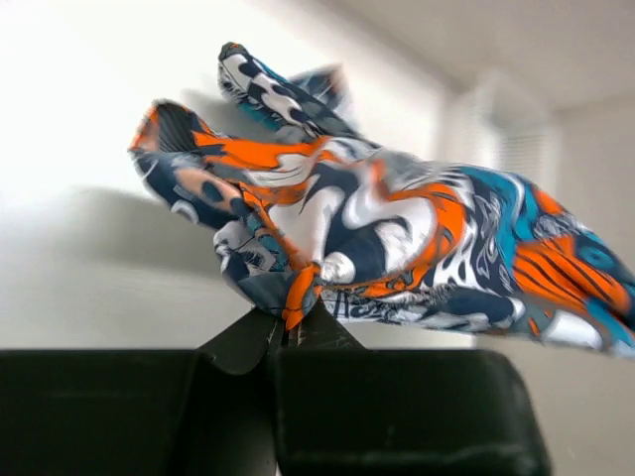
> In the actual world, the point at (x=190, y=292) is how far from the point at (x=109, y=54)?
~313 millimetres
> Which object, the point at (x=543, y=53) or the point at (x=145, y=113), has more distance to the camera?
the point at (x=543, y=53)
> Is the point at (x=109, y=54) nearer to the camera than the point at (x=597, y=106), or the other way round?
the point at (x=109, y=54)
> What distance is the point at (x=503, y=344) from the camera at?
~872 millimetres
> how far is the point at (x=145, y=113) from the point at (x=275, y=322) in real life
~480 millimetres
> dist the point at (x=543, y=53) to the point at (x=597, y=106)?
~224 millimetres
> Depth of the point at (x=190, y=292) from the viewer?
~524 millimetres
